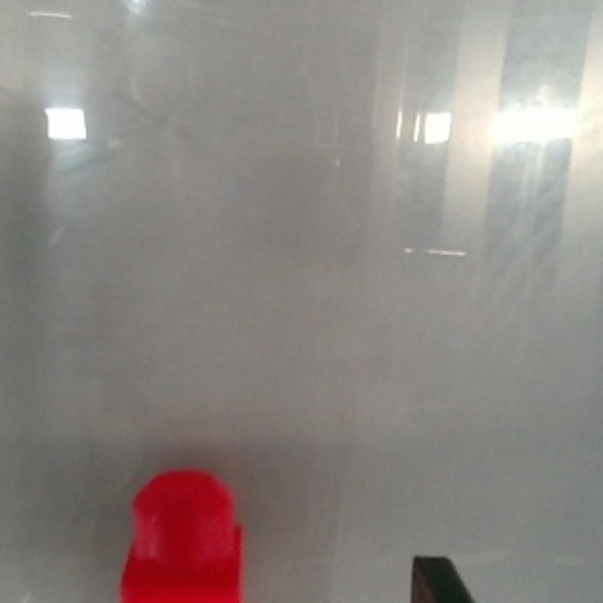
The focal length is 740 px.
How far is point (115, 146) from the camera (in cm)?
20.2
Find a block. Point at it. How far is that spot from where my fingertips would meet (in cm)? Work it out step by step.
Where the fingertips would meet: pixel (192, 600), depth ≈ 16.4 cm
Block: pixel (182, 592), depth ≈ 18.6 cm
Forward = object depth − fingertip depth = 18.6 − 16.4 = 2.2 cm
Right of the fingertips ≈ -0.4 cm
Down from the fingertips ≈ 0.6 cm
Straight-line distance = √(forward² + right² + down²) = √(2.2² + (-0.4)² + 0.6²) = 2.3 cm
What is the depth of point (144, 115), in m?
0.200
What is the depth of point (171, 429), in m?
0.219
